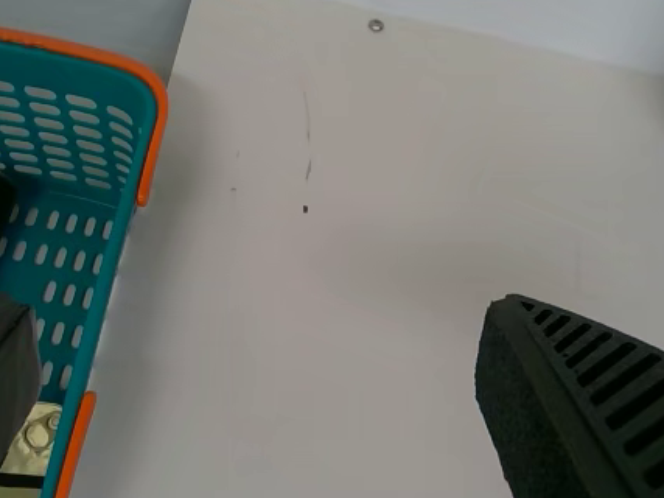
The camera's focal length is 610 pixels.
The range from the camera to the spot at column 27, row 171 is 22.4 inches.
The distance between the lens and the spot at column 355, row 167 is 19.8 inches.
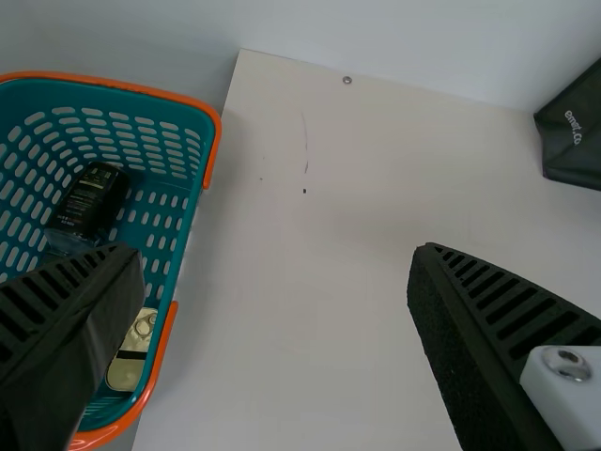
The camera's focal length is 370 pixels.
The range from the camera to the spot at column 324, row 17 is 19.7 inches.
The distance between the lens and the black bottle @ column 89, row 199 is 20.0 inches.
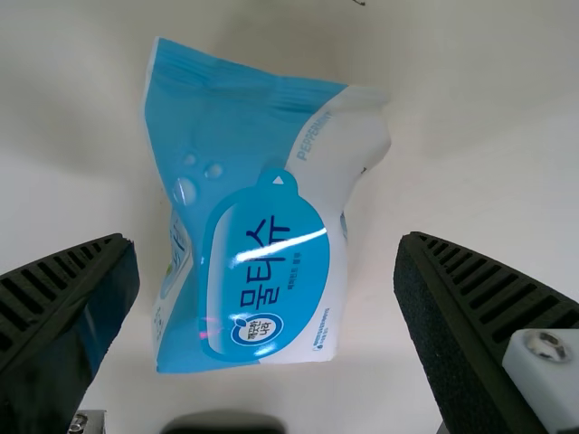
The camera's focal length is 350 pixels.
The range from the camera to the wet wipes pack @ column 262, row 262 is 4.3 inches.
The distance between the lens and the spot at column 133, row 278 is 4.4 inches.
